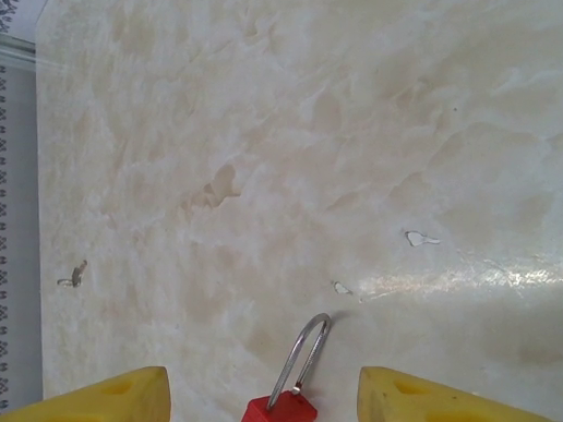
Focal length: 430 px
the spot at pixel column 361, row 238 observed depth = 22.4cm
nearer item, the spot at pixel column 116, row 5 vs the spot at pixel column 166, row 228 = the spot at pixel column 166, row 228
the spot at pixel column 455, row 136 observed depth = 19.0cm
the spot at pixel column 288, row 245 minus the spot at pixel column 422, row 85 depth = 5.9cm
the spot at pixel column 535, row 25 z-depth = 17.0cm
